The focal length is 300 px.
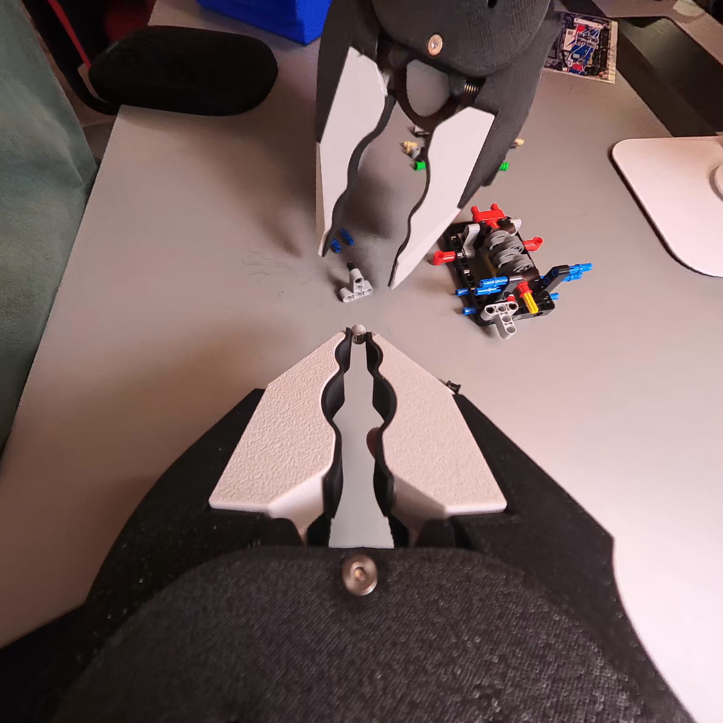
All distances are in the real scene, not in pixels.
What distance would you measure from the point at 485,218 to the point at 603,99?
0.279 m

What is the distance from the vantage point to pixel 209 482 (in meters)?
0.068

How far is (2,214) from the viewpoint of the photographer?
17.9 centimetres

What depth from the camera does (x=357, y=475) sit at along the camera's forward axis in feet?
0.567

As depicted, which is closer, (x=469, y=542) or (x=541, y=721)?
(x=541, y=721)

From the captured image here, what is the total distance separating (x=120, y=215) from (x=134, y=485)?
0.711 ft

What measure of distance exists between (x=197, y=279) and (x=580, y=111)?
422 millimetres

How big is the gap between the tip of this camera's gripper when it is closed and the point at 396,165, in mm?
214

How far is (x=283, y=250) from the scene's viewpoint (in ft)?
0.782

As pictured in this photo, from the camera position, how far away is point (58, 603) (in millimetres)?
146

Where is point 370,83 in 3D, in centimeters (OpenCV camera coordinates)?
(0.4, -13.3, 14.4)

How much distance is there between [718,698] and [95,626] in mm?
248

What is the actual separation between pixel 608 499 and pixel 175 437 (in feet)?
0.823

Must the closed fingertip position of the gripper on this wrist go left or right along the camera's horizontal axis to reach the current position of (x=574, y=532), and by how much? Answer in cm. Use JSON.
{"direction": "right", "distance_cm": 4.1}

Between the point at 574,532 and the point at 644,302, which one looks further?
the point at 644,302

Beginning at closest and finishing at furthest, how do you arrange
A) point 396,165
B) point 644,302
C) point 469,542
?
point 469,542 < point 644,302 < point 396,165

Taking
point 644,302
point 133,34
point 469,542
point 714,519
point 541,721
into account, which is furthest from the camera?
point 133,34

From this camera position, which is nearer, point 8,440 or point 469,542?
point 469,542

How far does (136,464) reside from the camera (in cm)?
17.2

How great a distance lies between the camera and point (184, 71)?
0.304 metres

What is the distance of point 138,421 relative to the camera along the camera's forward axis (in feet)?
0.598

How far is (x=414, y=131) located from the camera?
0.303 metres

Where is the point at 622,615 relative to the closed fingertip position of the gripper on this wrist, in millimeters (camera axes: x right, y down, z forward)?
(42, 55, -104)

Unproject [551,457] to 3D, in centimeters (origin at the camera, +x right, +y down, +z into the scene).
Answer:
(11.2, 5.7, 17.9)

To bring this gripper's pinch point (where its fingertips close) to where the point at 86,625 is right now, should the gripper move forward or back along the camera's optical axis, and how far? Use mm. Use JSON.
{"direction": "back", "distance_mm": 106}

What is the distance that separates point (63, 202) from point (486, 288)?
31.0cm

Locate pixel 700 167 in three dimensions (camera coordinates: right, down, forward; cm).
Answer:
(31.7, -18.2, 28.4)
